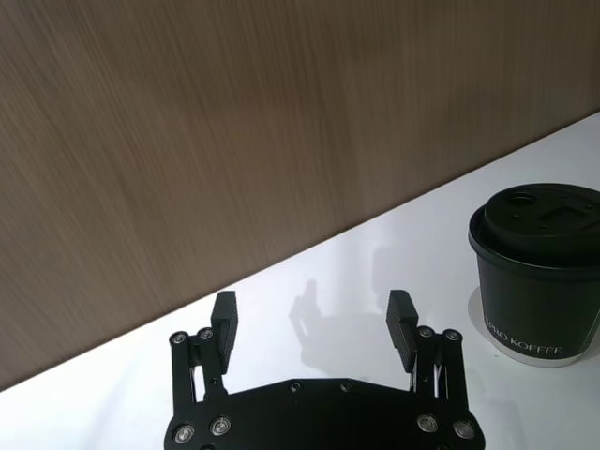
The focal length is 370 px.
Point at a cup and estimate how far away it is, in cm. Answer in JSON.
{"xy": [539, 272], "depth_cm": 19.8}
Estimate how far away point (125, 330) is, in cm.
37.7
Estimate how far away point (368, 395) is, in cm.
12.0
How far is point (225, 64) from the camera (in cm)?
32.3
